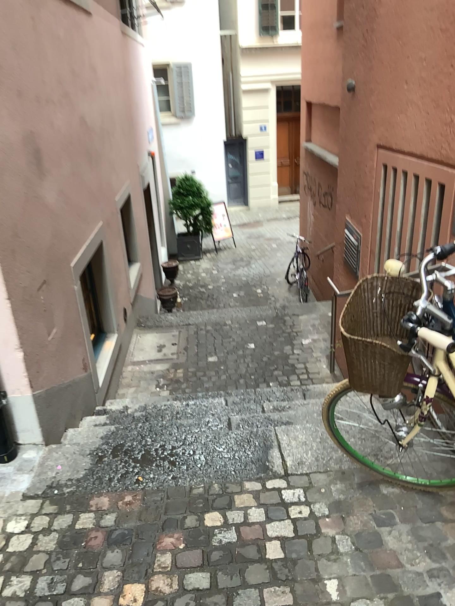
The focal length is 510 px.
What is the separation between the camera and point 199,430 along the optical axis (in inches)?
115

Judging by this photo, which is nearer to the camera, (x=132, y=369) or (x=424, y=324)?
(x=424, y=324)

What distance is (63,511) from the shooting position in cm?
227

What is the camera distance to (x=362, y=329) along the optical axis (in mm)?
1969

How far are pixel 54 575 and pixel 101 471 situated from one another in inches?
24.7

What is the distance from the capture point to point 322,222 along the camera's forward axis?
4734 millimetres

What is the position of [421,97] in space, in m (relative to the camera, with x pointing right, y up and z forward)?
(1.04, 1.07, 2.71)

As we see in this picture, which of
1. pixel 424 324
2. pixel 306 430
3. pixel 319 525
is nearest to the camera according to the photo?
pixel 424 324

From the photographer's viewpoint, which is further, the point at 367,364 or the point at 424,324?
the point at 367,364

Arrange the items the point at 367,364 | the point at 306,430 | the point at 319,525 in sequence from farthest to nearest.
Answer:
1. the point at 306,430
2. the point at 319,525
3. the point at 367,364

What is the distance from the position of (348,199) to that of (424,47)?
5.70ft

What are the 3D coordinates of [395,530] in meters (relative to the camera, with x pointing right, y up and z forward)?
(0.68, -0.94, 2.04)

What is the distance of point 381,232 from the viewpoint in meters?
3.40

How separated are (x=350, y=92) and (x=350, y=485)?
2986mm

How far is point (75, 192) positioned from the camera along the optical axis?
377 cm

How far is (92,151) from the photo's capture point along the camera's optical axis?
14.5 feet

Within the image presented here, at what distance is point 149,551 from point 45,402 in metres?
1.11

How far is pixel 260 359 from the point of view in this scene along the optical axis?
16.4 ft

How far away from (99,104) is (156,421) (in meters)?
3.22

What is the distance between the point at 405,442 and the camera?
6.76 feet

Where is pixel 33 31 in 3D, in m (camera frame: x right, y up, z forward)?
(-1.14, 1.57, 2.99)

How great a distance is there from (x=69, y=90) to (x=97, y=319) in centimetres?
187

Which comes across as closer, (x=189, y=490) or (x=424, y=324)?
(x=424, y=324)
